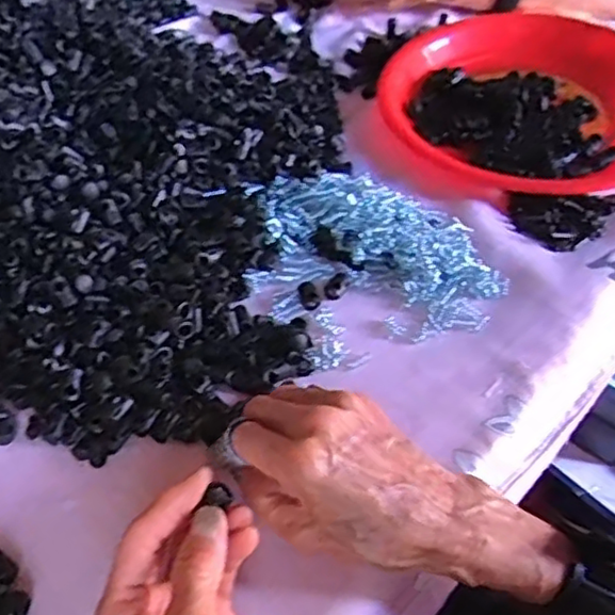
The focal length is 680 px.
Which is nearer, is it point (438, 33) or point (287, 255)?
point (287, 255)

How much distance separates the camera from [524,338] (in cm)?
47.5

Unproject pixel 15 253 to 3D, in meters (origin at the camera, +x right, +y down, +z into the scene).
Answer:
(-0.198, -0.037, 0.455)

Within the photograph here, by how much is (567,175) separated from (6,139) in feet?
1.465

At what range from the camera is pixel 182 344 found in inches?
17.08

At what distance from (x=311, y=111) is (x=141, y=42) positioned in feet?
0.521

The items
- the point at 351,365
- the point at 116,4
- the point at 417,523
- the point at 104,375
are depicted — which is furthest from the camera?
the point at 116,4

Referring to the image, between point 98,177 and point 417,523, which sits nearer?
point 417,523

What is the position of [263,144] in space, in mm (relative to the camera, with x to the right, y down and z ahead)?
(-37, -133, 577)

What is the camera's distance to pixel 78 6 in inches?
23.84

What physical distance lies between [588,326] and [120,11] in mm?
536

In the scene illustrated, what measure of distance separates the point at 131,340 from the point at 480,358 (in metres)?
0.229

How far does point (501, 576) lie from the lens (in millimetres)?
323

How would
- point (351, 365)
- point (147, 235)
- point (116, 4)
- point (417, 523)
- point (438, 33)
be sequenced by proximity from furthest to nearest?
point (438, 33) > point (116, 4) > point (147, 235) > point (351, 365) > point (417, 523)

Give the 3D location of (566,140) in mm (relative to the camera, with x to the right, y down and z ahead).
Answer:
(219, -141, 616)

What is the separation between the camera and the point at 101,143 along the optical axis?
0.554 meters

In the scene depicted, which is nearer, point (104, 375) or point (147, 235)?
point (104, 375)

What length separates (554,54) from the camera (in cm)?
71.2

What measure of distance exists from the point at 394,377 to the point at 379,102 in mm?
300

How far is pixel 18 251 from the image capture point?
0.456 metres

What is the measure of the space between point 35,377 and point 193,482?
0.155m

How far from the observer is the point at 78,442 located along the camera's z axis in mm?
389

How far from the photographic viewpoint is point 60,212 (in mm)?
480
